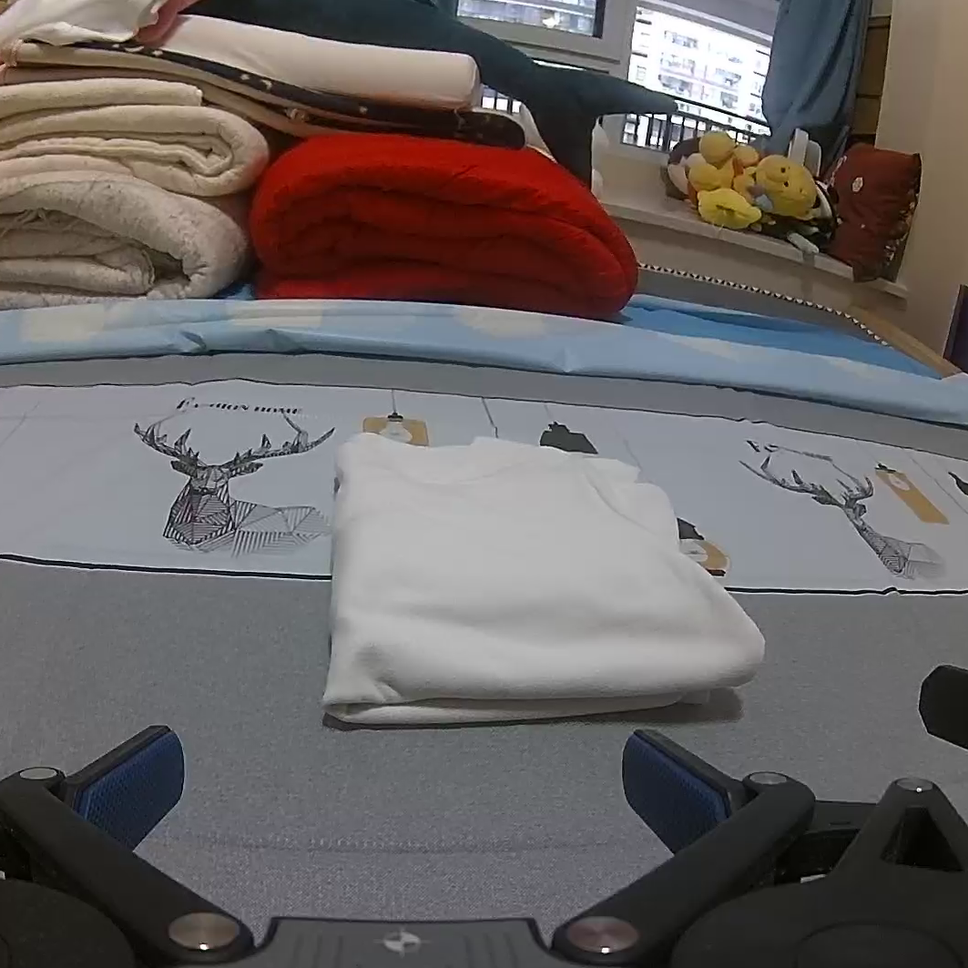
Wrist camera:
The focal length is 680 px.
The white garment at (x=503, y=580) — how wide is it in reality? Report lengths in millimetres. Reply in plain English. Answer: The width across the white garment at (x=503, y=580) works out to 233 millimetres.
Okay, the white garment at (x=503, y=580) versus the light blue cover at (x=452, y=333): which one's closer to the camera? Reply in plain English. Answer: In the comparison between the white garment at (x=503, y=580) and the light blue cover at (x=452, y=333), the closer to the camera is the white garment.
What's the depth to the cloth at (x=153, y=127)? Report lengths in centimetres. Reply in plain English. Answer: The cloth at (x=153, y=127) sits 77.7 centimetres from the camera.
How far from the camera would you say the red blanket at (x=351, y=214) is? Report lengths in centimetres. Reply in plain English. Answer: The red blanket at (x=351, y=214) lies at roughly 83.4 centimetres from the camera.
